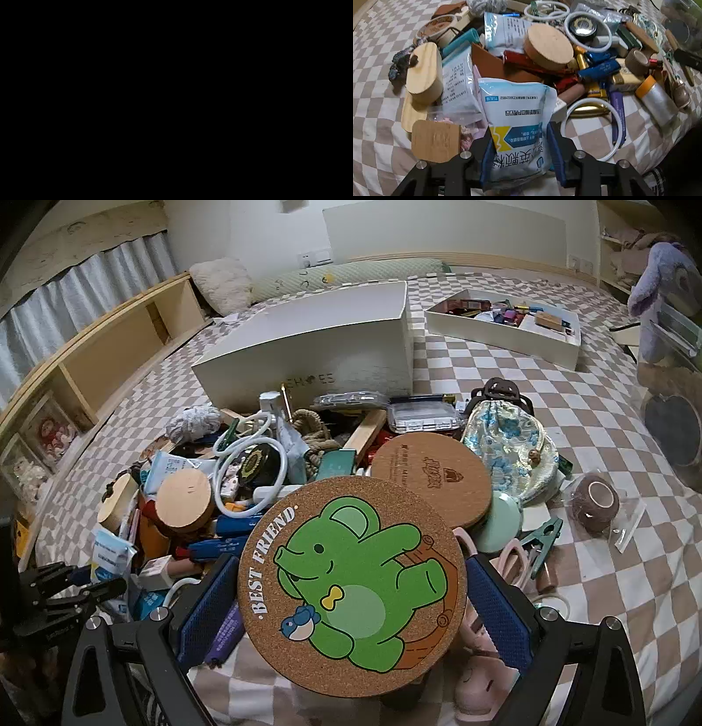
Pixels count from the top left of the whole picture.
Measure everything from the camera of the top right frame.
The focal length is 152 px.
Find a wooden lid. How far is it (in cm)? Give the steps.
Pixel: (548, 47)
Opposite edges: (524, 36), (572, 59)
Size in the image = √((572 - 524)² + (59 - 36)²) = 53 px
Physical size ≈ 6.4 cm
Distance = focal length · physical size / size in the image = 152 · 6.4 / 53 = 18.4 cm
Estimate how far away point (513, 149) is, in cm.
10.2
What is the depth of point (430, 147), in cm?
12.0
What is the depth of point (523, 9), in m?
0.274
